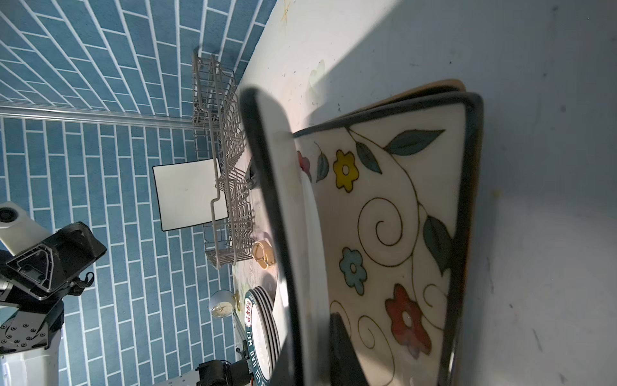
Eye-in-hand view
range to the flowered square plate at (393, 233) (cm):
13.8
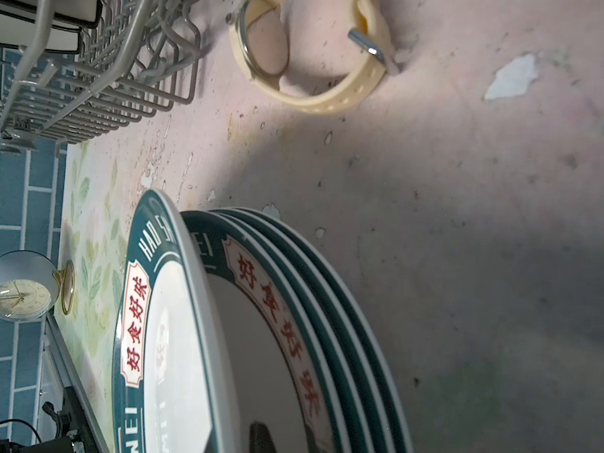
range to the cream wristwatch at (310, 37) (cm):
15.6
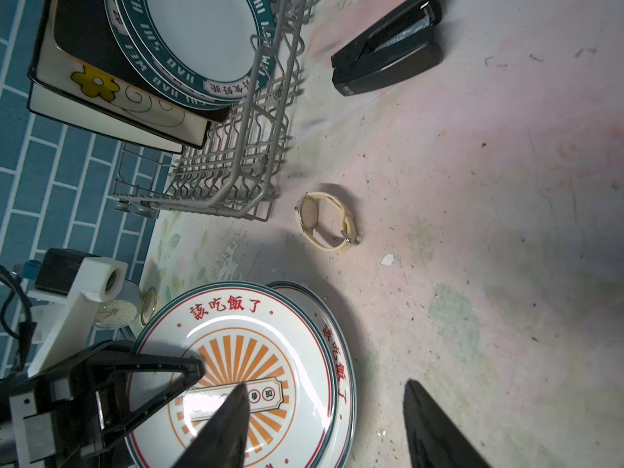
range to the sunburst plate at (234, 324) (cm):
24.7
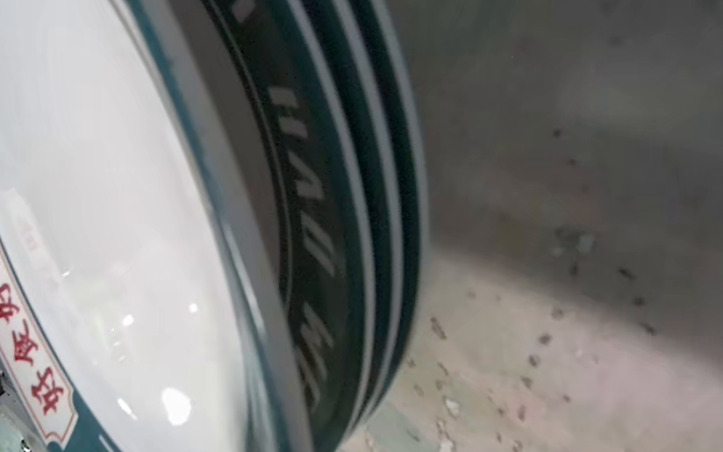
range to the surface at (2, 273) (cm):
17.5
